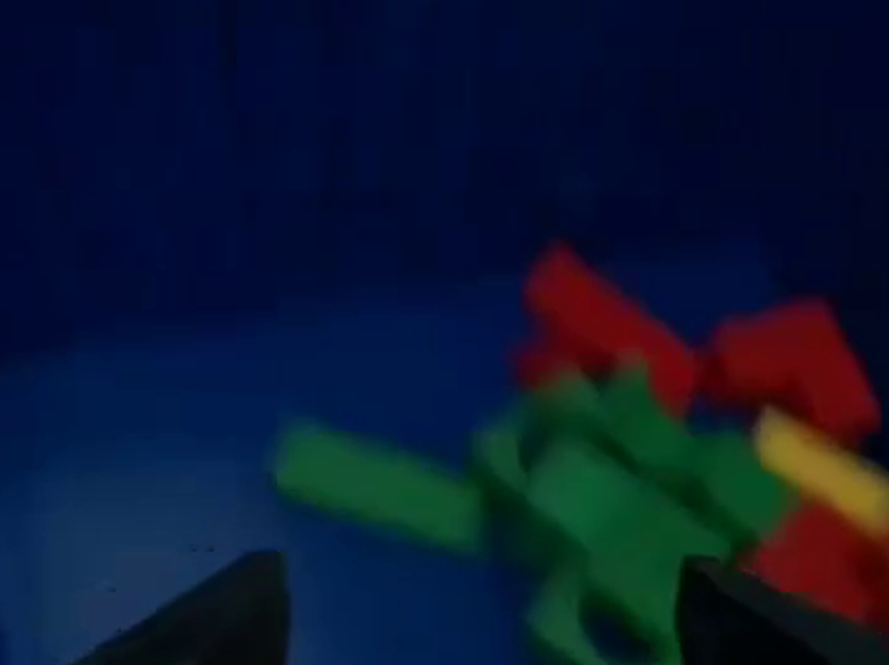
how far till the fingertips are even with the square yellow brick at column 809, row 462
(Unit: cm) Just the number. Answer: 23.8
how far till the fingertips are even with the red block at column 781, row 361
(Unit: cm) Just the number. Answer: 27.4
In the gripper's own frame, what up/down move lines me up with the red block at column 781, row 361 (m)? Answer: down 0.042
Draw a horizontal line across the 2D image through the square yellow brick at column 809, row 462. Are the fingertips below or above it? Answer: below
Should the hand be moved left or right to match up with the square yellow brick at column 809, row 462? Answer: right
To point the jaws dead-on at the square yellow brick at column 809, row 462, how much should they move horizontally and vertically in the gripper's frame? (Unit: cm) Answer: right 16.6, down 7.9
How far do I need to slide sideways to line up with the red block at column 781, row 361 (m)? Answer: right 0.163
